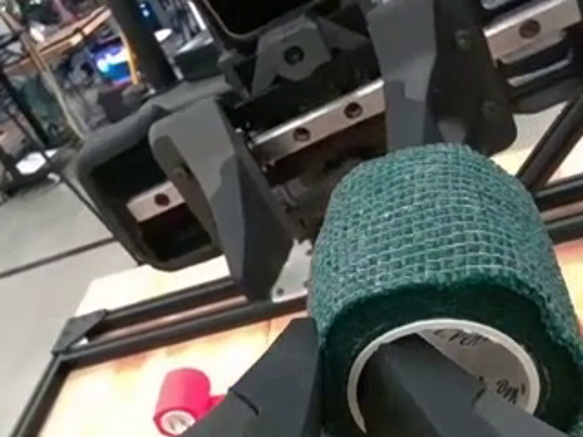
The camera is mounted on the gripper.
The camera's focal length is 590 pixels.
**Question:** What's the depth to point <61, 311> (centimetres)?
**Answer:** approximately 278.3 cm

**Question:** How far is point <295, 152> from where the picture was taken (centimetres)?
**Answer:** approximately 21.7 cm

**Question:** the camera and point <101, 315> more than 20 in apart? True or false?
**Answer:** true

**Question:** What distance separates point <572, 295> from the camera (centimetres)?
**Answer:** approximately 49.9 cm

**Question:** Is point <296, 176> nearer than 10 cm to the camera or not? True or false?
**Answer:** false

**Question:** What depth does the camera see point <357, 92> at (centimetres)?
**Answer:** approximately 20.7 cm

